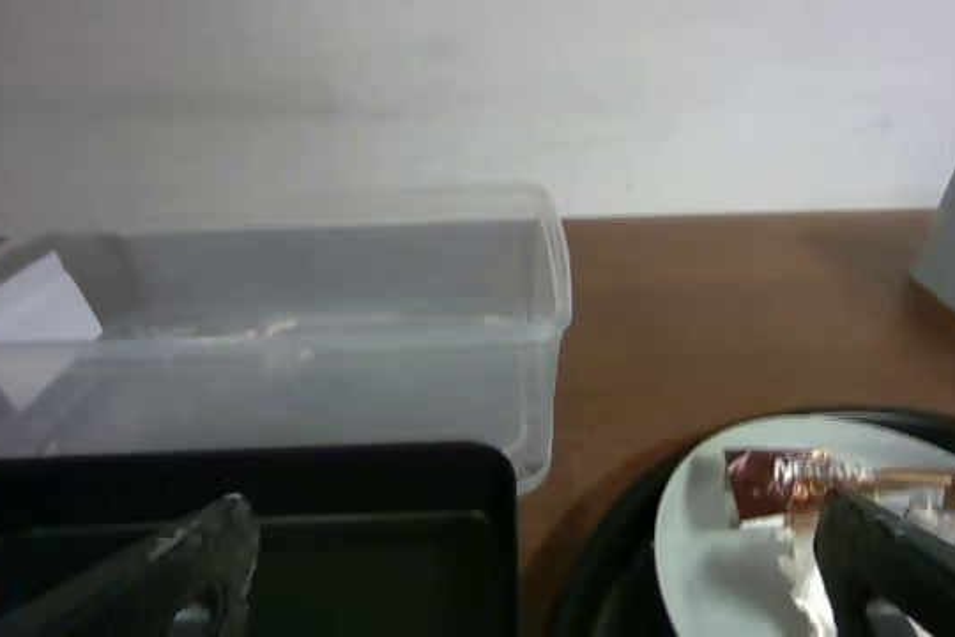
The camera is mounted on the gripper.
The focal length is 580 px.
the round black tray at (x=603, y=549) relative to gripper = 1.1 inches to the right, 5.1 inches down and 4.4 inches forward
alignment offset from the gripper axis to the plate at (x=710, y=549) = 3.0 inches to the right and 5.4 inches down
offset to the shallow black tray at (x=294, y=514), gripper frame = 4.9 inches to the left, 5.6 inches down and 5.7 inches forward
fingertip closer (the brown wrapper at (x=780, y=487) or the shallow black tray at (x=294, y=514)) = the brown wrapper
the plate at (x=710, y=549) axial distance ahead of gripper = 4.6 inches
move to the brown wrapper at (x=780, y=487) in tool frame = 4.3 inches to the right, 4.4 inches down and 5.1 inches forward
